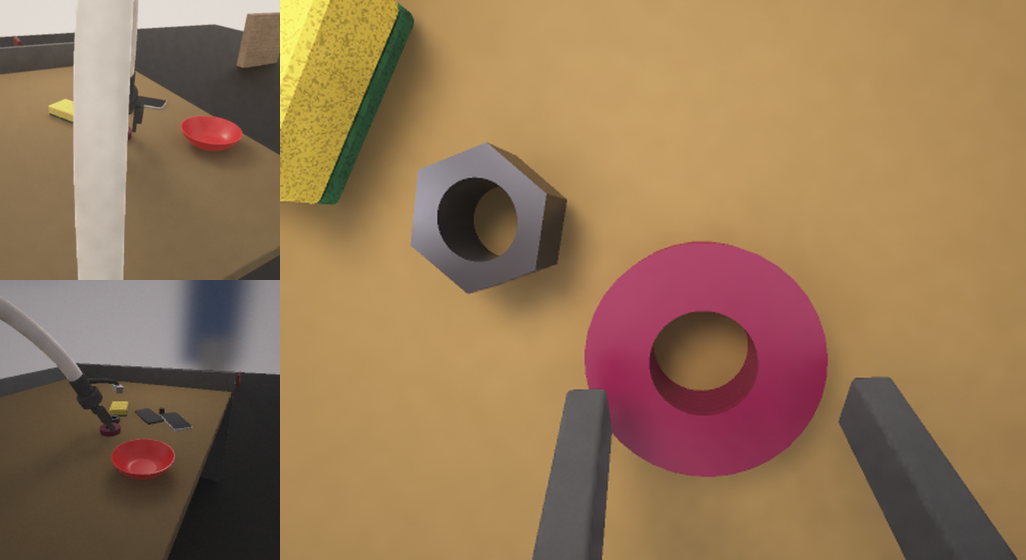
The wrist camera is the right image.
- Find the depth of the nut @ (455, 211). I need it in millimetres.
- 124 millimetres
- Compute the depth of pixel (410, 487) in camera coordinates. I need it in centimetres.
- 15.0 centimetres
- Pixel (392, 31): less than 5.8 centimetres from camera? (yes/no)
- no
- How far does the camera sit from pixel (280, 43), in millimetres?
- 103 millimetres
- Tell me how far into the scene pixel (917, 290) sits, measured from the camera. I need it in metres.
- 0.127 metres
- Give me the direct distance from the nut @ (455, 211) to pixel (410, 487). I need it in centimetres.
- 10.9 centimetres
